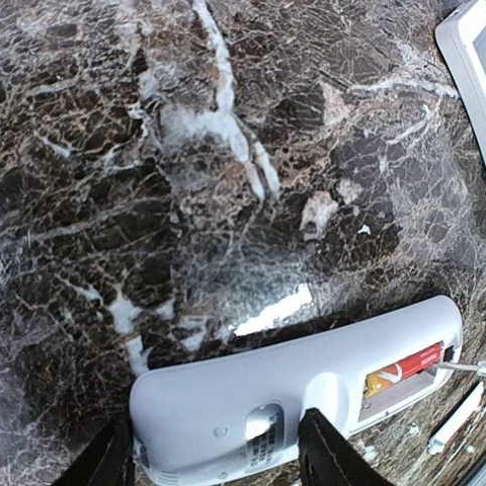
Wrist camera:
**Question:** how far is the orange battery at column 383, row 379 in front of gripper along the direction its pointing
I need it in centimetres.
**Answer:** 1.4

**Question:** how much to move the arm left or right and up or down so it lines up with the orange battery at column 383, row 379
I need it in centimetres. Positive means right and down.
**Answer:** [+5.8, -0.2]

**Question:** What offset, measured in the gripper's frame, separates the fingertips from the remote at column 471, row 41? I need it in centimetres. Use signs: + is right and down and forward.
**Answer:** [+11.4, -12.7, +7.0]

